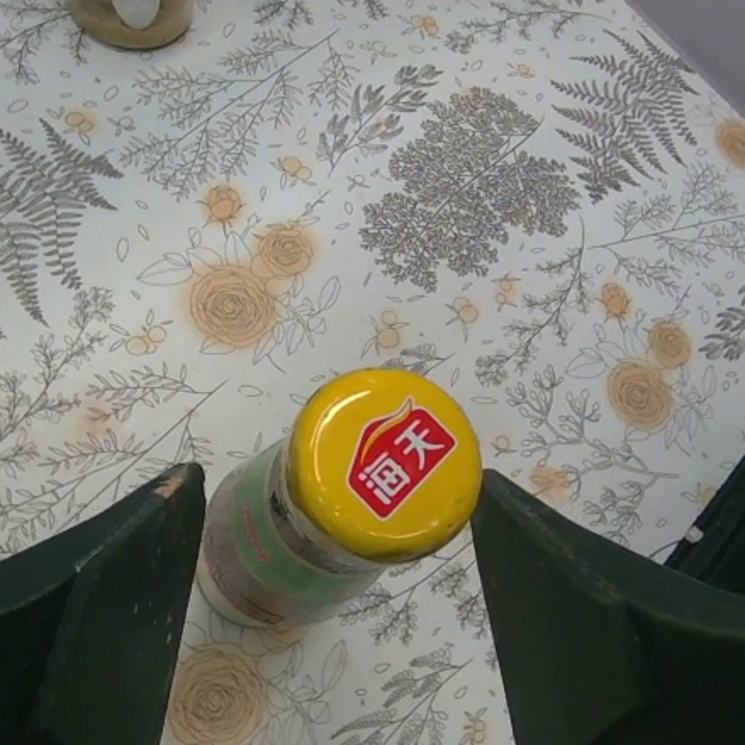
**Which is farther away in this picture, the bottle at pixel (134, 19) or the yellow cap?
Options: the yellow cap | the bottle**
the bottle

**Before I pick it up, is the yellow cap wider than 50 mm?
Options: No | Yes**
No

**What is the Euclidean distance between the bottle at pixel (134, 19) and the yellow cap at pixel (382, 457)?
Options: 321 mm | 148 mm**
321 mm

